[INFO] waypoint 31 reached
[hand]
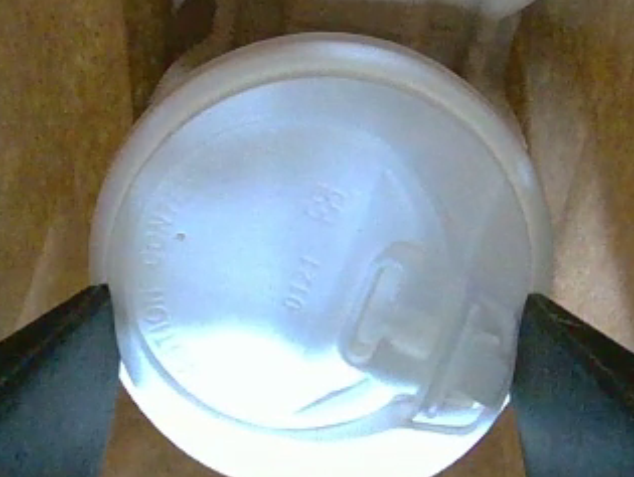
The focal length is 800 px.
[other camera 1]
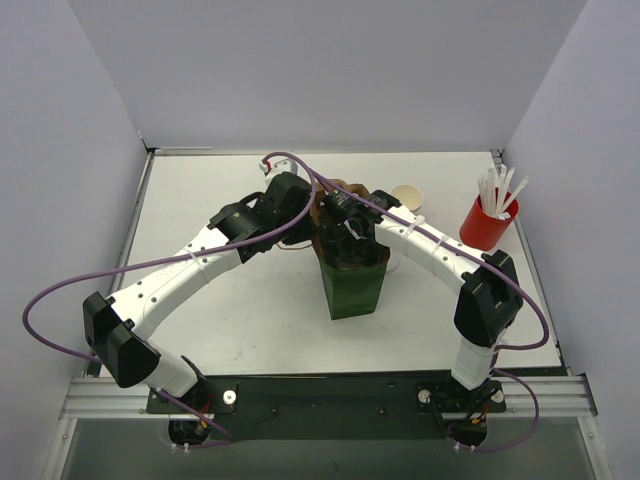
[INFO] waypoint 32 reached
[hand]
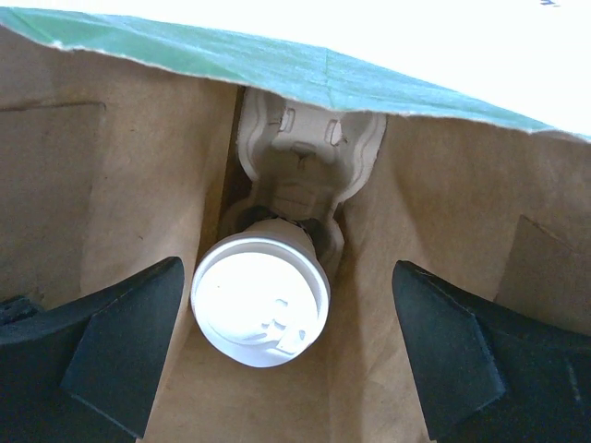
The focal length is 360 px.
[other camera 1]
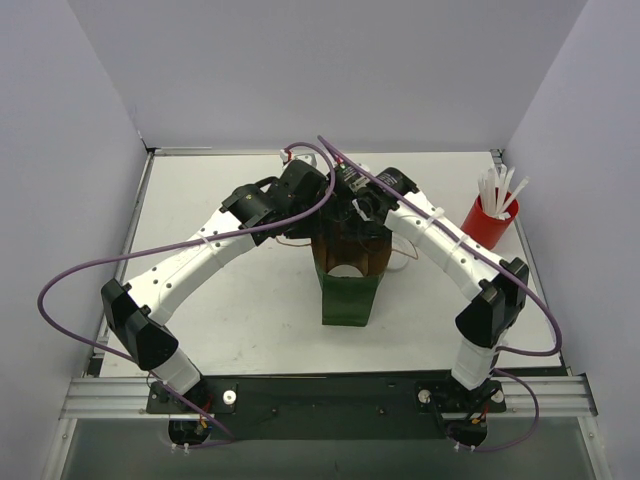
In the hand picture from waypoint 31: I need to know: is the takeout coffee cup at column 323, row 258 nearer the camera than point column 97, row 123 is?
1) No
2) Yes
2
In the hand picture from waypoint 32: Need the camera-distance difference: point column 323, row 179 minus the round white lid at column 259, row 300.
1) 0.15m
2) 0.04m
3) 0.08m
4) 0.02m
3
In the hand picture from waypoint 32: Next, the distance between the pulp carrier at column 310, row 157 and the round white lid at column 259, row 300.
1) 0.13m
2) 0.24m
1
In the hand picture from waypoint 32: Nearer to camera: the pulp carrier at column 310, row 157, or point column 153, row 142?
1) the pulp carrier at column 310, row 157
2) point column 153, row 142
2
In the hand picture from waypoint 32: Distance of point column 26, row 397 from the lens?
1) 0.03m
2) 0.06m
2
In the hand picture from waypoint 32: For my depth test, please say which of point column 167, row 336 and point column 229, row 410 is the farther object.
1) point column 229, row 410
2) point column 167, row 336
1
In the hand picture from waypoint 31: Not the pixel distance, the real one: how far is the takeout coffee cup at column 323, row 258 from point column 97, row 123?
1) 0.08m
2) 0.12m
1
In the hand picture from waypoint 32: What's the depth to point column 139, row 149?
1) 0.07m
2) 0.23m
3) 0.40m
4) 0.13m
4
